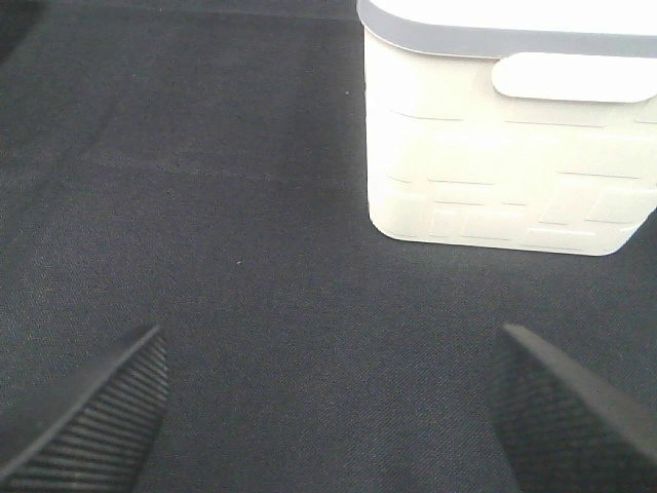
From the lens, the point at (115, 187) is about 403 millimetres away.
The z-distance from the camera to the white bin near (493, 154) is 268 millimetres.
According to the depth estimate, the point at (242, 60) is 504 millimetres from the camera.
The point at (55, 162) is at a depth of 421 millimetres.
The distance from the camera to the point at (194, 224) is 378 millimetres.
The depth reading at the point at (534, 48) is 205 millimetres.
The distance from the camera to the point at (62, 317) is 333 millimetres.
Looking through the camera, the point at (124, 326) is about 328 millimetres away.
